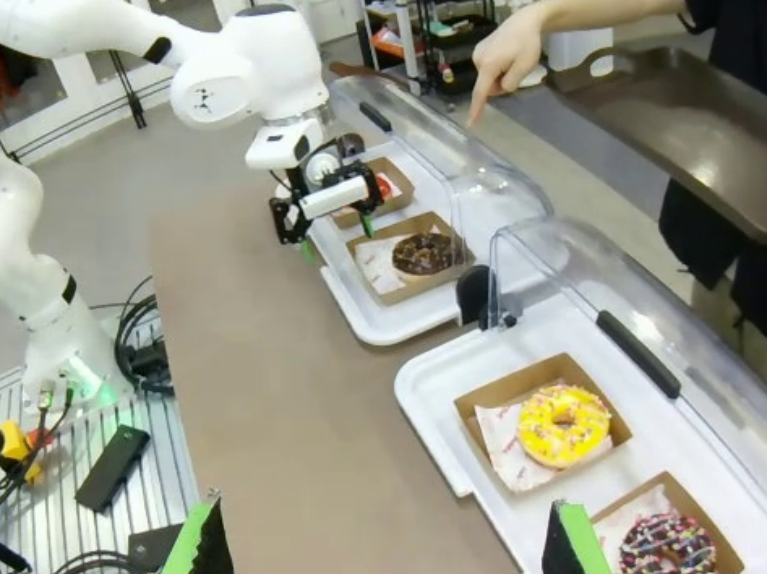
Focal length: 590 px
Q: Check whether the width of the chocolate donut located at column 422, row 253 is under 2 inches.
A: no
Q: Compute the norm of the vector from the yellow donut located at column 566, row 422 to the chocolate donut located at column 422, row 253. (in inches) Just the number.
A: 12.8
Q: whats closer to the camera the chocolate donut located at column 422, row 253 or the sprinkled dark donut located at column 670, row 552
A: sprinkled dark donut
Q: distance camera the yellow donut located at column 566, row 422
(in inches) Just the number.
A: 22.4
